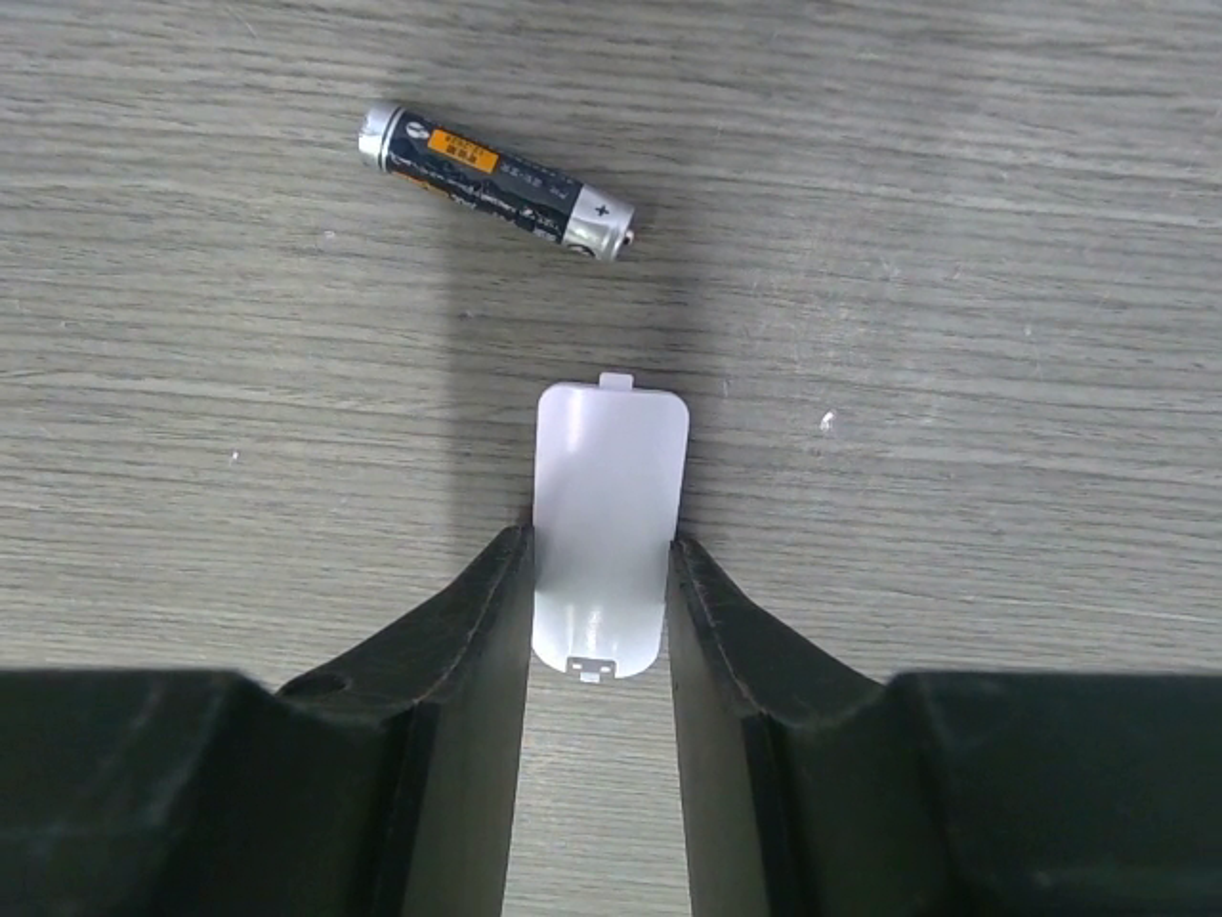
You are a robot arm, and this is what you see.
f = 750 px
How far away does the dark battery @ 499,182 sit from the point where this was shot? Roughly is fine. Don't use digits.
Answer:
Eleven centimetres
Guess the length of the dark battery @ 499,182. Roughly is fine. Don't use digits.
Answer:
Four centimetres
